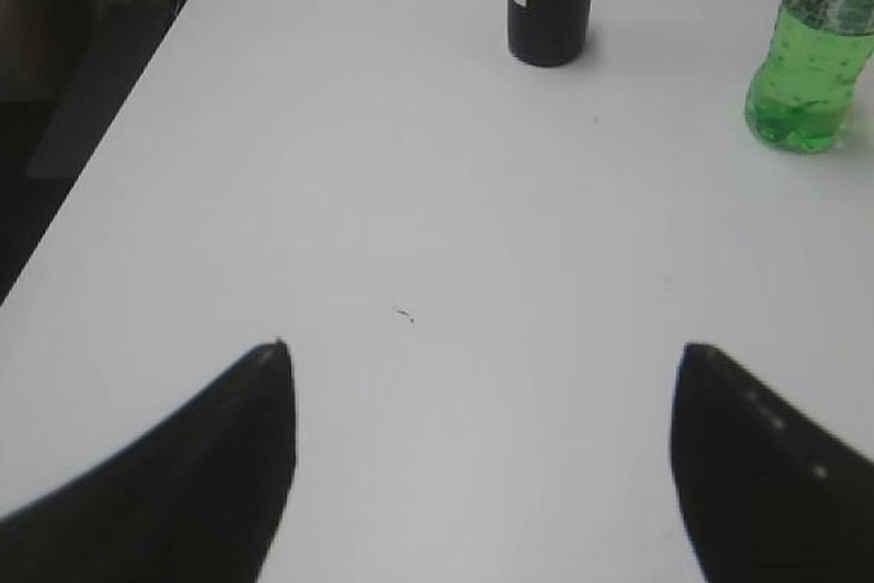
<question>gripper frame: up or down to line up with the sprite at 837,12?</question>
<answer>up</answer>
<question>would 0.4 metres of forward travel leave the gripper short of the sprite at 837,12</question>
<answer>no</answer>
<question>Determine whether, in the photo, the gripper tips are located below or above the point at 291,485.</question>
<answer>above</answer>
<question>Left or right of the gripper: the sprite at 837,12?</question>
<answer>right</answer>
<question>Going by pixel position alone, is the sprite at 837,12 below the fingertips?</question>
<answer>no</answer>
